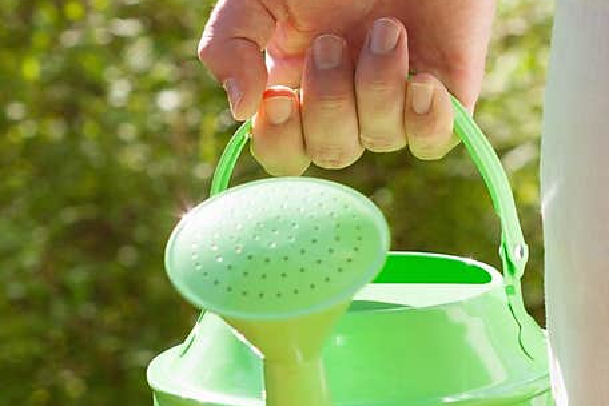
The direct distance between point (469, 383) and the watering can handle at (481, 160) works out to 12 centimeters.
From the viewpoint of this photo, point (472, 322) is 139 centimeters away.
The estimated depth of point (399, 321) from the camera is 138 centimeters.
